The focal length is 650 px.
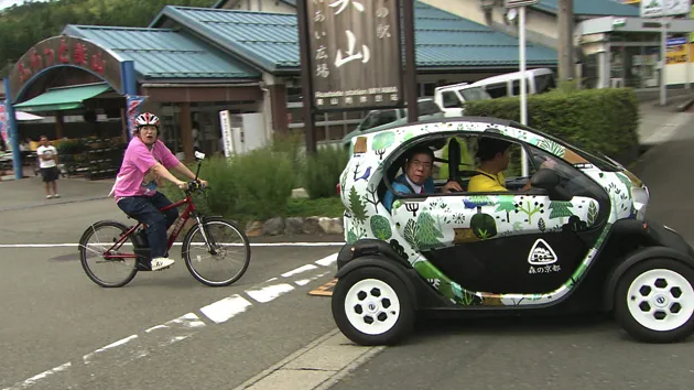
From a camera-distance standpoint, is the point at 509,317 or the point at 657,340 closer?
the point at 657,340

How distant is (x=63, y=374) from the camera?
495 cm

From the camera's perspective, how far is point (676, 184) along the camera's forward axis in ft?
18.8

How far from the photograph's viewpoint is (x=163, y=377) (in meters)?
4.73

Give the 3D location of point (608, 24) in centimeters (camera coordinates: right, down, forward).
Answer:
(660, -430, 1636)

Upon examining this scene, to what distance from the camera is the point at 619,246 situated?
15.1 feet

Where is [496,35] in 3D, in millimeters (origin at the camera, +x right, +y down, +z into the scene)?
(6541, -6974, 28466)

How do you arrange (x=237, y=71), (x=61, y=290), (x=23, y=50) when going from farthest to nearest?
(x=237, y=71) → (x=23, y=50) → (x=61, y=290)

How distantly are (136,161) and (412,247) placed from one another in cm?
348

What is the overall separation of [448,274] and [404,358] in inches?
28.1

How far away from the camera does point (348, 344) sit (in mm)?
5063

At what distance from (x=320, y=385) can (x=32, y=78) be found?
20.6 metres

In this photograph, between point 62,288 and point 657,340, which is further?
point 62,288

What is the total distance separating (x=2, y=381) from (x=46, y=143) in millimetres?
14919

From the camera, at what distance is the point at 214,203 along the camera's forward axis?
10.3m

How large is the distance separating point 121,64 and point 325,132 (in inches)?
284

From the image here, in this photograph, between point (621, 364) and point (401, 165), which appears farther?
point (401, 165)

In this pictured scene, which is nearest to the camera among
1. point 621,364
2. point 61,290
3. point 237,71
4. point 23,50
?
point 621,364

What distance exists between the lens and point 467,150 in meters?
5.56

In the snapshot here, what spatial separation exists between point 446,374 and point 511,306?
0.80 meters

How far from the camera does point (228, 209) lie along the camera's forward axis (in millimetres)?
10407

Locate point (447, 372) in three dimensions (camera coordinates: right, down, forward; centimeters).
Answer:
(67, 119, 435)

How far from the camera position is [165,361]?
16.5 feet
